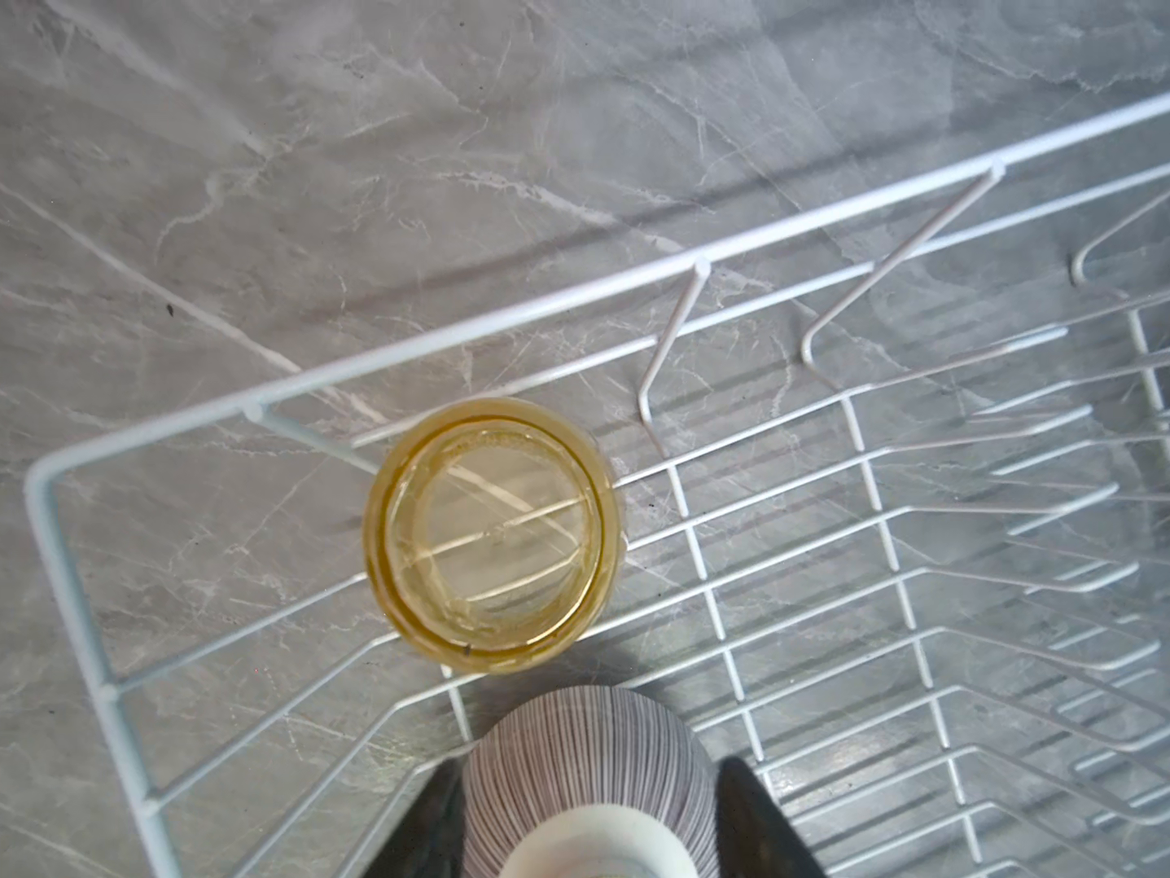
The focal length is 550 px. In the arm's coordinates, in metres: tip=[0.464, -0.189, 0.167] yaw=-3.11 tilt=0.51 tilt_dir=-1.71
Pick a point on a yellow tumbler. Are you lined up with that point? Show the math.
Yellow tumbler: at (494, 534)
Spot straight below the gripper: (553, 613)
Error right in the image: about -0.027 m
Error up in the image: about 0.034 m
Image right, in the arm's axes = (cos(yaw), sin(yaw)) = (cos(-3.11), sin(-3.11)) = (-1.000, -0.032)
Image up, in the arm's axes = (-sin(yaw), cos(yaw)) = (0.032, -1.000)
Move = error right * image right + error up * image up = -0.027 * (-1.000, -0.032) + 0.034 * (0.032, -1.000) = (0.028, -0.033) m
Goal = tip + move = (0.464, -0.189) + (0.028, -0.033) = (0.492, -0.222) m
Distance to move = sqrt(0.028^2 + (-0.033)^2) = 0.043 m
Lined up (within 0.02 m)? 0.043 >= 0.02, so no
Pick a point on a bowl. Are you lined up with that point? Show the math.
Bowl: at (584, 779)
Spot straight below the gripper: (553, 613)
Error right in the image: about 0.008 m
Error up in the image: about -0.040 m
Image right, in the arm's axes = (cos(yaw), sin(yaw)) = (cos(-3.11), sin(-3.11)) = (-1.000, -0.032)
Image up, in the arm's axes = (-sin(yaw), cos(yaw)) = (0.032, -1.000)
Move = error right * image right + error up * image up = 0.008 * (-1.000, -0.032) + (-0.040) * (0.032, -1.000) = (-0.009, 0.040) m
Goal = tip + move = (0.464, -0.189) + (-0.009, 0.040) = (0.455, -0.149) m
Distance to move = sqrt((-0.009)^2 + 0.040^2) = 0.041 m
Lined up (within 0.02 m)? 0.041 >= 0.02, so no
